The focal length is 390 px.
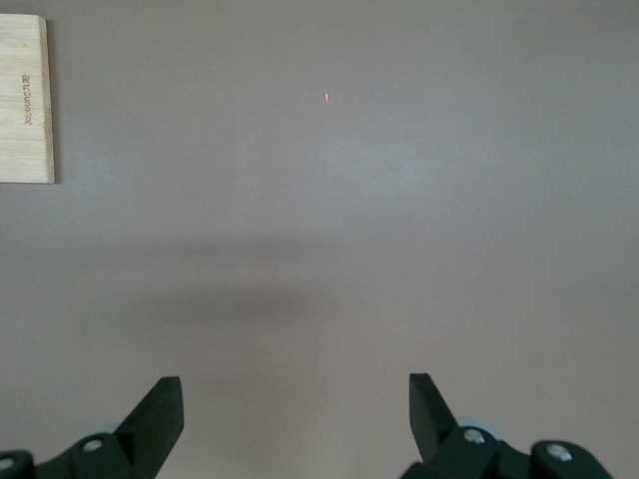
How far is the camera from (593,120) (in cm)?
56.7

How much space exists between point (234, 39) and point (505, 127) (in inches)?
16.47

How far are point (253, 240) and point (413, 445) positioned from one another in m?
0.425

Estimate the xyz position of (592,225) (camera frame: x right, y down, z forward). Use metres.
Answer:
(0.414, -0.025, 0.586)

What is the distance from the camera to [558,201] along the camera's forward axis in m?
0.582

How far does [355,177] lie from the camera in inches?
22.80

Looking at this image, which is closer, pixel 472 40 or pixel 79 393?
pixel 472 40

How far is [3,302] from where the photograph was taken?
1.983 feet

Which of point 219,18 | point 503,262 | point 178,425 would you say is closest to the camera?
point 178,425

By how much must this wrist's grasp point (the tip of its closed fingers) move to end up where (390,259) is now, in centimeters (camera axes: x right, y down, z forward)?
(11.7, -3.1, 43.1)

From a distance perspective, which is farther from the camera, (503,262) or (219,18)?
(503,262)

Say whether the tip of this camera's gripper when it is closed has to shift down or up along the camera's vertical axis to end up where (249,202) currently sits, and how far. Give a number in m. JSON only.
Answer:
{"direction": "up", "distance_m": 0.119}

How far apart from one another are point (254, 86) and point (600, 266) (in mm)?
596

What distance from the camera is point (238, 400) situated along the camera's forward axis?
62.4cm

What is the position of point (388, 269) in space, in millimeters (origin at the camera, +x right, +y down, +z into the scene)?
(103, 45, 596)

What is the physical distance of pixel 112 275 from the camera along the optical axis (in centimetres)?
60.0

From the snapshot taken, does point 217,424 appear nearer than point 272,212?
No

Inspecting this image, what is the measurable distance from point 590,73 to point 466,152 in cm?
21.0

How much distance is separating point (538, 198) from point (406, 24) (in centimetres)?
32.3

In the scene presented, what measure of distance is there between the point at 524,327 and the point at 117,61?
73.9 centimetres

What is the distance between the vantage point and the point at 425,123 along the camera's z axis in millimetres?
569

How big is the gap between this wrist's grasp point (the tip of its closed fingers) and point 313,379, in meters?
0.483

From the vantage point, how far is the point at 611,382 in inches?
24.26

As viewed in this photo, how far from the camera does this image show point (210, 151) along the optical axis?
576 millimetres

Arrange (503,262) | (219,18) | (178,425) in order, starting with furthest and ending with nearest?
1. (503,262)
2. (219,18)
3. (178,425)

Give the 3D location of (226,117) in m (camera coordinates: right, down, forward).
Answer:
(-0.142, -0.183, 0.569)

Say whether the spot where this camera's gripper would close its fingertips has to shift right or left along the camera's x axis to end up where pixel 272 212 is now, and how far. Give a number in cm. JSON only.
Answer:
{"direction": "left", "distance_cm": 6.5}
